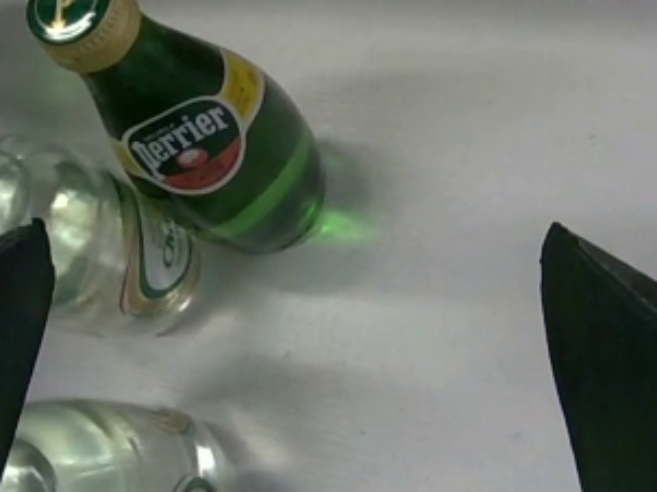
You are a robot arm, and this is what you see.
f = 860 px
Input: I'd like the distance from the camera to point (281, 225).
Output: Roughly 34.9 centimetres from the viewpoint.
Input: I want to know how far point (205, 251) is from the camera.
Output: It's roughly 39.6 centimetres from the lens.
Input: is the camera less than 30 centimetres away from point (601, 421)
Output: Yes
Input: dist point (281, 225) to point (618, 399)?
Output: They're about 24.6 centimetres apart.
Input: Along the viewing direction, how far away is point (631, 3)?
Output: The camera is 37.4 centimetres from point (631, 3).
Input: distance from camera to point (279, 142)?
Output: The depth is 31.0 centimetres.
